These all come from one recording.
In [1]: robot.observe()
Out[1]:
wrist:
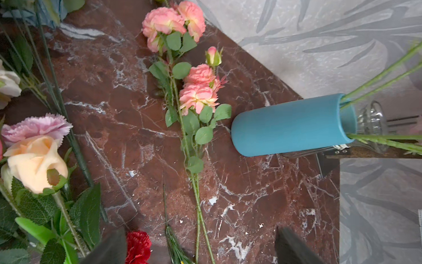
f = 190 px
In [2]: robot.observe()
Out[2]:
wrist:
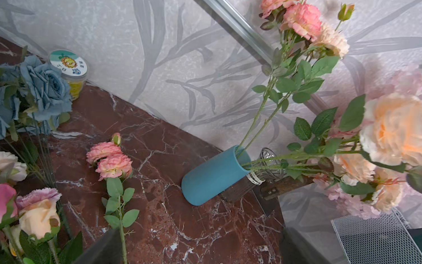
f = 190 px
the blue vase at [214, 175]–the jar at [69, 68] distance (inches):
16.8
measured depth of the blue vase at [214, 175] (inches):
19.5
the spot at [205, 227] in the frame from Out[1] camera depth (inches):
14.8
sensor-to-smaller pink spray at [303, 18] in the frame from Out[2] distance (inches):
14.3
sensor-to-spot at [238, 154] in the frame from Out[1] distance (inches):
17.9
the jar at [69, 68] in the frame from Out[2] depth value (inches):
16.8
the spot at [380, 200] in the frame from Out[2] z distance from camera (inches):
14.1
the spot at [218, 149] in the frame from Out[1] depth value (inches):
16.6
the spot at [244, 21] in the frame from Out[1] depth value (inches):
18.5
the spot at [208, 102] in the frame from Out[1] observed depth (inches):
13.7
